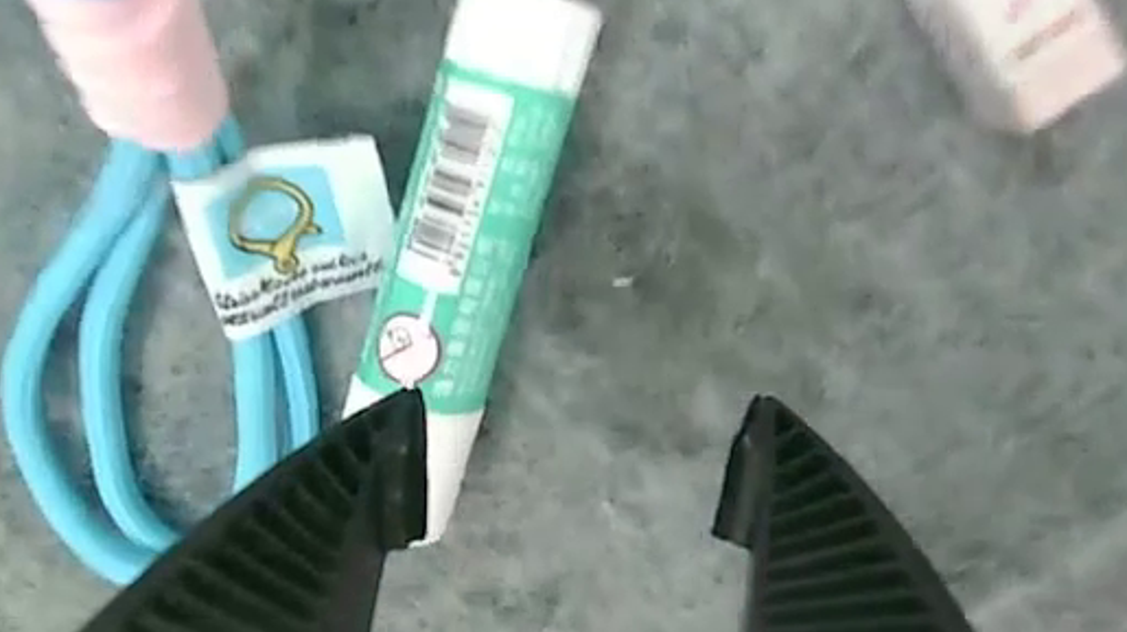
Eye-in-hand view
**Question:** In the picture, is moving to the paper tag seen at (289, 226) from the centre a move towards or away from the right edge?
**Answer:** Away from

**Question:** For the pink bead seen at (154, 77) to come early in a sideways sweep across the picture, which side should the sweep start on, left or right?
**Answer:** Left

